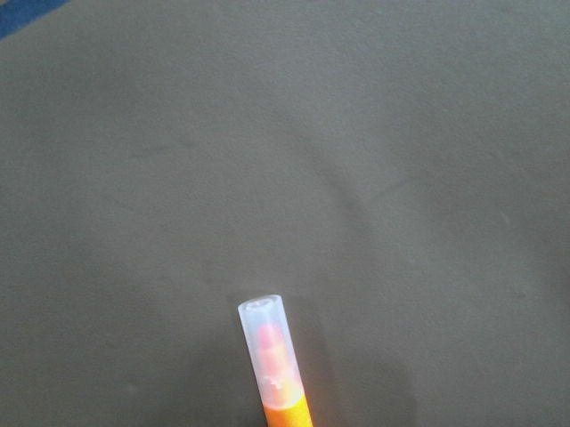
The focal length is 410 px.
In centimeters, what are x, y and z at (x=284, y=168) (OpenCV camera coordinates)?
(0.0, -1.7, 14.8)

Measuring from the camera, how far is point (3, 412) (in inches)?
6.13

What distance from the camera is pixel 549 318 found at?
0.498 ft

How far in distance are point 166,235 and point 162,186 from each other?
1.8 centimetres

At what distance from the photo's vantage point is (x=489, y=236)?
0.150 meters

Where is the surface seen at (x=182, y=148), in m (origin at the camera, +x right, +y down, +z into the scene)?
(-0.037, -0.024, 0.148)

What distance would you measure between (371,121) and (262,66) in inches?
1.70

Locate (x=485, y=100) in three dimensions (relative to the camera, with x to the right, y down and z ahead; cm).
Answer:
(7.1, -4.1, 14.6)

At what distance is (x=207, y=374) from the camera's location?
0.154 meters

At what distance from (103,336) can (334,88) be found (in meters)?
0.123

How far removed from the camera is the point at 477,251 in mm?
150

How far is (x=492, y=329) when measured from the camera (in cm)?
15.2

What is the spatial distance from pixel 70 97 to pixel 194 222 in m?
0.062

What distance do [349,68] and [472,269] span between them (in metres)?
0.085

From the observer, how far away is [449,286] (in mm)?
151

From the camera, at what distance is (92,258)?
0.495 ft

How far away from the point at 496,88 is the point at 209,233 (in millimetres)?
114

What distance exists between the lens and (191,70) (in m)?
0.146
